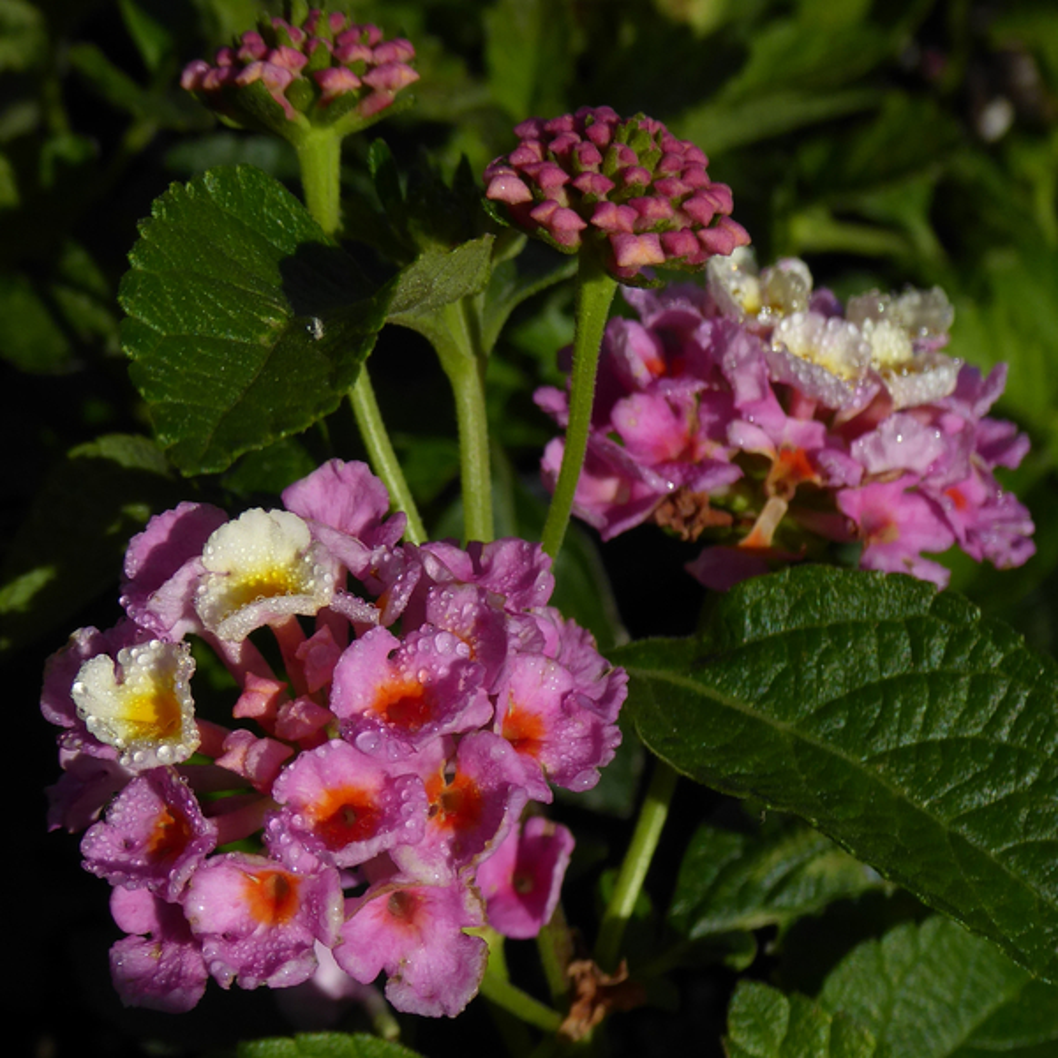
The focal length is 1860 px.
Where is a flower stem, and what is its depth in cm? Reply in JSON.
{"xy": [362, 394], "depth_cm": 13.2}
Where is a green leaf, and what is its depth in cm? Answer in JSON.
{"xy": [240, 318], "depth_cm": 11.6}
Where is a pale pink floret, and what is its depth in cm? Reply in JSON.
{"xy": [408, 692], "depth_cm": 11.5}
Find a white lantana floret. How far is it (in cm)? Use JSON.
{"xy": [261, 573], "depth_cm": 12.0}
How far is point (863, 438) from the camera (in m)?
0.136
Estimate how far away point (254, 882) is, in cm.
11.5
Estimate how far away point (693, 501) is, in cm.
13.9
